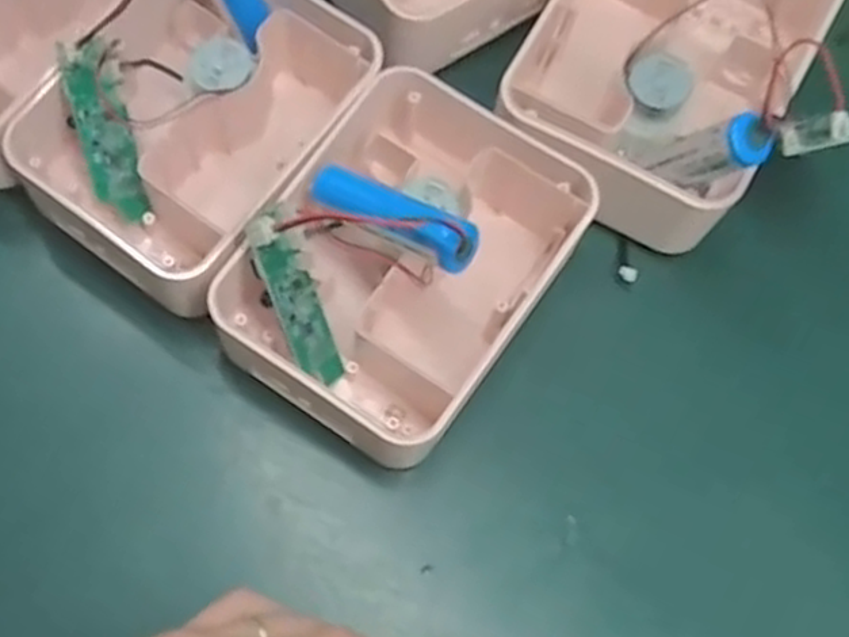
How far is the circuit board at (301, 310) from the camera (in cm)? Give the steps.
Edge pixels: (265, 212), (327, 387)
Real span ~ 6.8 cm
Span in pixels = sqrt((327 - 265)**2 + (387 - 212)**2) = 186 px
Focal length ~ 970 px
Distance = focal length * real span / span in pixels = 970 * 6.8 / 186 = 35.5 cm
